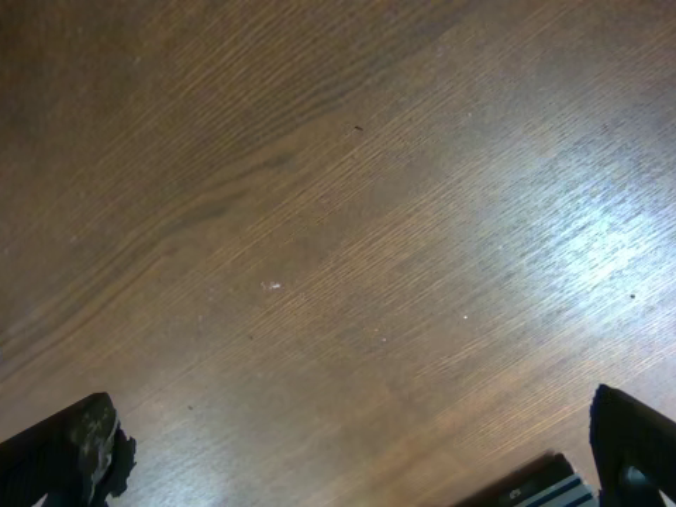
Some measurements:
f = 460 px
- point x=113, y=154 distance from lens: 0.275 m
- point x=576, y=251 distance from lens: 0.306 m
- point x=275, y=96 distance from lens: 0.266 m
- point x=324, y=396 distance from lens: 0.343 m
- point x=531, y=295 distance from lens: 0.317 m
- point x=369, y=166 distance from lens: 0.282 m
